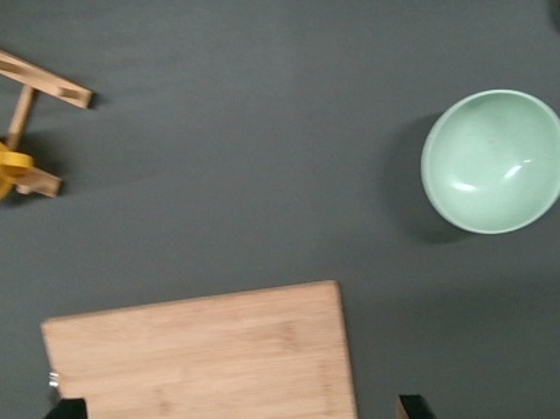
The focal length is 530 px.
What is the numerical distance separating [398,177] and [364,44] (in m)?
0.140

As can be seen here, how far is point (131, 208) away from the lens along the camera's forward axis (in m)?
0.572

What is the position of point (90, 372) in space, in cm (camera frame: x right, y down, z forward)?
(-21.6, 18.6, 59.1)

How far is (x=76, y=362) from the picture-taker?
0.590 metres

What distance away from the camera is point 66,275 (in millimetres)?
586

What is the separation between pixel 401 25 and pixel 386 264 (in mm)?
246

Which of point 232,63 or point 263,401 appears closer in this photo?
point 232,63

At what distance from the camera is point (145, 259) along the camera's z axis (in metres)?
0.579

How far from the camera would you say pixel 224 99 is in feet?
1.807

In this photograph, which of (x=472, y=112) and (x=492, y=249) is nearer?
(x=472, y=112)

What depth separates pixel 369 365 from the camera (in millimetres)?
586

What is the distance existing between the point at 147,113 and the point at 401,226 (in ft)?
0.959

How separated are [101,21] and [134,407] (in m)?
0.424

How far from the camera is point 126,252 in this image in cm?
57.9

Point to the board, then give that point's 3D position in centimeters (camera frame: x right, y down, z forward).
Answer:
(206, 389), at (-8.3, 20.4, 58.7)

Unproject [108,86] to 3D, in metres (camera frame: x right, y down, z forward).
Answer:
(-0.179, -0.128, 0.554)

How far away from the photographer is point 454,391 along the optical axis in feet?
1.924

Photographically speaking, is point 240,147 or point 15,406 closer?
point 240,147
